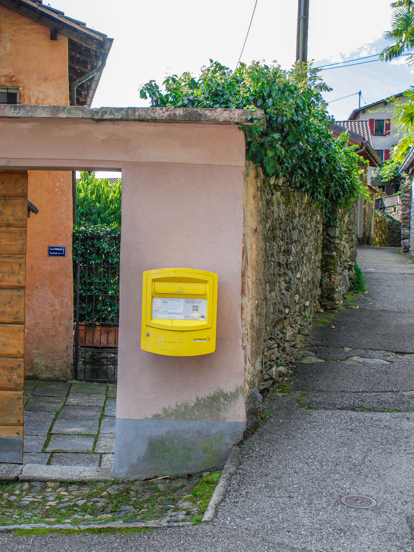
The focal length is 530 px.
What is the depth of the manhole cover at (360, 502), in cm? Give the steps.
Opposite edges: (340, 501), (376, 502)
True span ≈ 22.7 cm
Apparent span = √((376 - 340)² + (502 - 501)²) = 36 px
Distance from the camera = focal length · true span / apparent span = 530 · 22.7 / 36 = 334.2 cm
